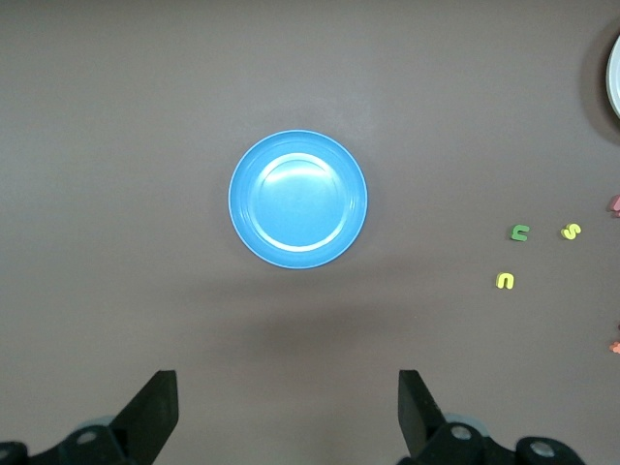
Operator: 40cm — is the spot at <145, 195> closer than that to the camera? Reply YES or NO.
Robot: NO
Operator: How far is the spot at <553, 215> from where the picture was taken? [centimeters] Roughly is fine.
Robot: 57cm
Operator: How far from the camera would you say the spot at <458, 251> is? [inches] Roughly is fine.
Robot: 22in
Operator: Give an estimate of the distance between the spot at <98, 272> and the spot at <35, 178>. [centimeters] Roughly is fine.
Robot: 16cm
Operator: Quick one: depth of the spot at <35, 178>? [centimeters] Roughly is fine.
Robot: 55cm
